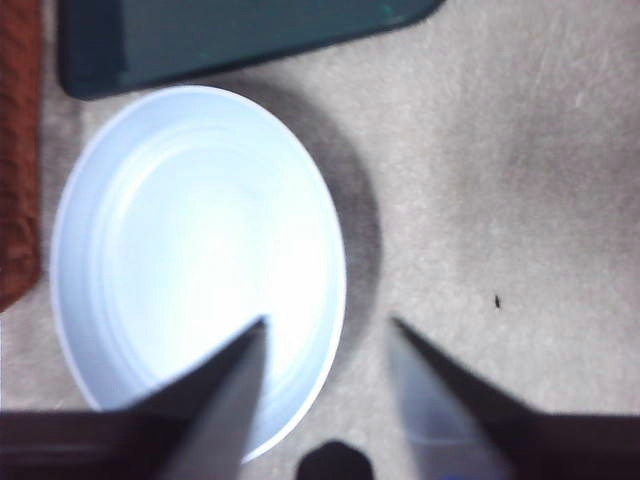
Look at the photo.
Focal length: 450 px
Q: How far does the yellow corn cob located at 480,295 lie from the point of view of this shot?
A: No yellow corn cob in this image
